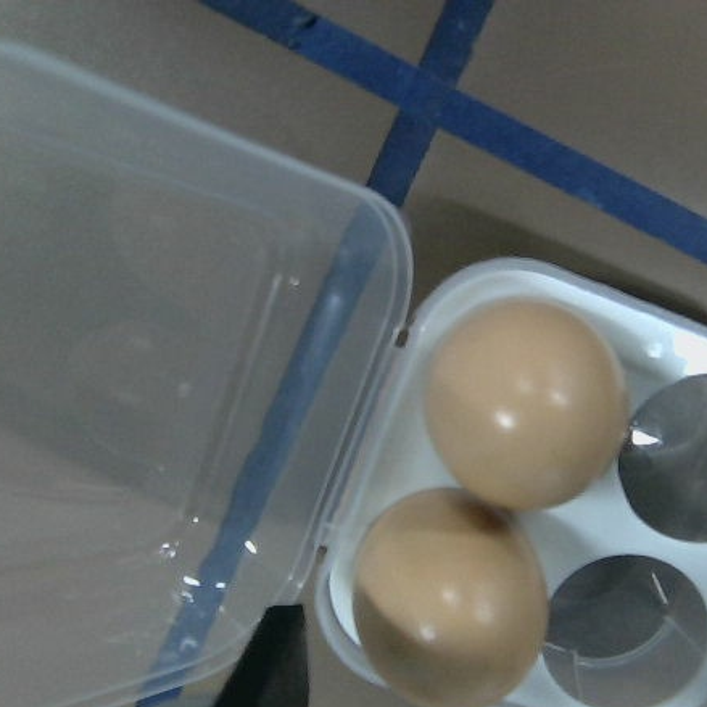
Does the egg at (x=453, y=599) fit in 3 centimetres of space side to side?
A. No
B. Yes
A.
